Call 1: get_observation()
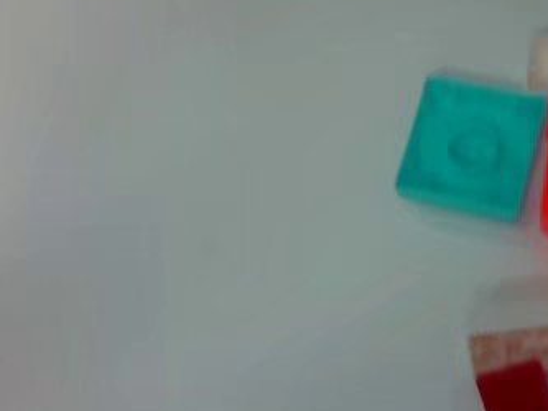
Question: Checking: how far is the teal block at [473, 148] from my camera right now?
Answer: About 24.5 cm.

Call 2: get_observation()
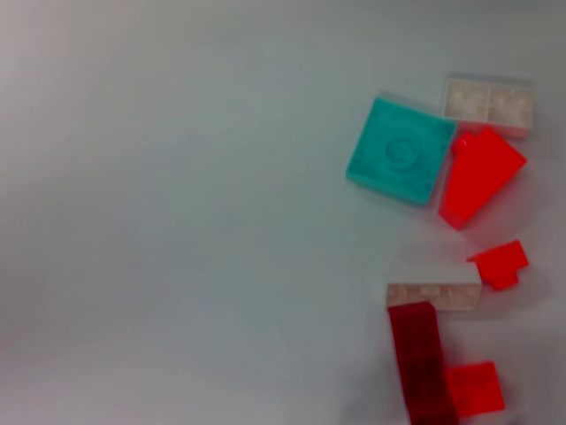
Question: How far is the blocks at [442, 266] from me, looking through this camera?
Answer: The camera is 19.2 cm from the blocks at [442, 266].

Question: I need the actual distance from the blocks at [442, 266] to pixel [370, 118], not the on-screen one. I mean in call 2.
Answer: Around 6.1 cm, point to point.

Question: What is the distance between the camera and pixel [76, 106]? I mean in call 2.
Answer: 22.8 cm, roughly.

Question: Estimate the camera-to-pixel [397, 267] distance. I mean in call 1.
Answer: Approximately 25.0 cm.

